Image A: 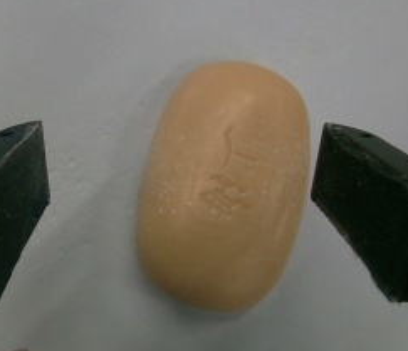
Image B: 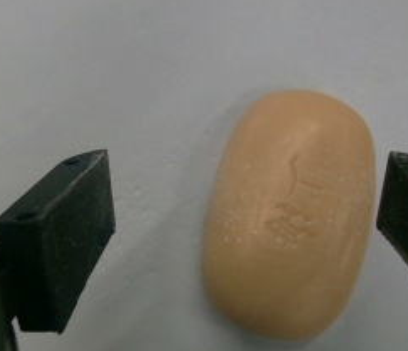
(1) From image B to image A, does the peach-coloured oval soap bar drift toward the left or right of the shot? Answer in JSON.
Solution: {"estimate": "left"}
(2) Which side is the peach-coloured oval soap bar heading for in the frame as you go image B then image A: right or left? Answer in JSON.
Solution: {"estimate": "left"}
